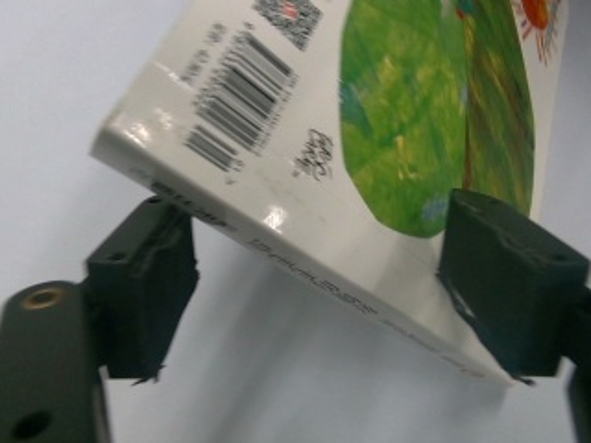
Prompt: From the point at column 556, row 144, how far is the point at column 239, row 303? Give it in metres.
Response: 0.146

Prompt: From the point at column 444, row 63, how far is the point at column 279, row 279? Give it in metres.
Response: 0.088

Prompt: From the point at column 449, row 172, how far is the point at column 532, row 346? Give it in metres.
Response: 0.049

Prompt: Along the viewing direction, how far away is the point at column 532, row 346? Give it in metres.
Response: 0.074

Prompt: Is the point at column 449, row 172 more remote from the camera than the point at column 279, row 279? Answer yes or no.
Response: No

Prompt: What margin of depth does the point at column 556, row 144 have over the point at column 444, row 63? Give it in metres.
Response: 0.056

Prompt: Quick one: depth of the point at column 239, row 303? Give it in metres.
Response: 0.144

